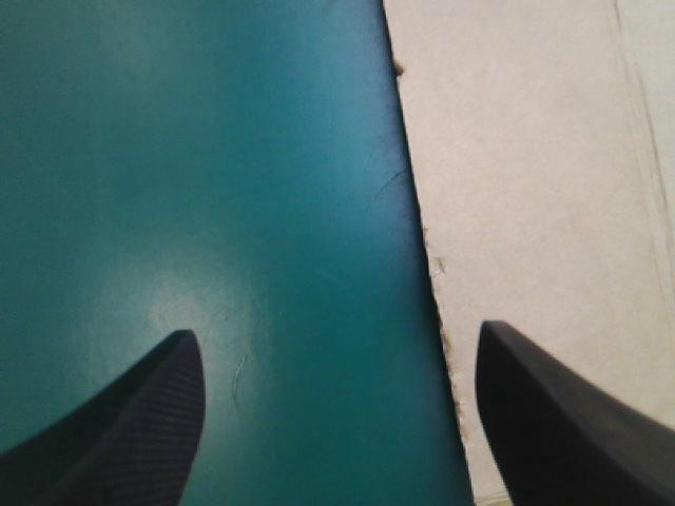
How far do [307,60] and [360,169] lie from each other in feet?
0.189

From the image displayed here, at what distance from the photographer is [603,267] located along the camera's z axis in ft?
0.747

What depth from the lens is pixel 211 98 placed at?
0.824 ft

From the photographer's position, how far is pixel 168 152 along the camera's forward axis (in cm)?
25.2

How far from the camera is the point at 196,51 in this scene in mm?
253

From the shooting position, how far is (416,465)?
0.233 meters

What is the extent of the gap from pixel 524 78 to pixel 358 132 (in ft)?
0.255

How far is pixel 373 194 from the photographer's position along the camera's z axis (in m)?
0.240

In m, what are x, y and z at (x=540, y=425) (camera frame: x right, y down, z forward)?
(0.034, 0.033, 0.087)

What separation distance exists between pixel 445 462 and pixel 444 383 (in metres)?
0.034

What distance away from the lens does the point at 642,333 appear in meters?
0.225

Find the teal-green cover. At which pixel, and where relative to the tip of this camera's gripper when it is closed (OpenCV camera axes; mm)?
(212, 158), offset (-59, -64, 130)

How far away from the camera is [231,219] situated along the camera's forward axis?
247mm

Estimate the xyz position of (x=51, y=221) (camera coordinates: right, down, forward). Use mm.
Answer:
(-138, -3, 257)

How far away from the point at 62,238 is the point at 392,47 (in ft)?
0.598
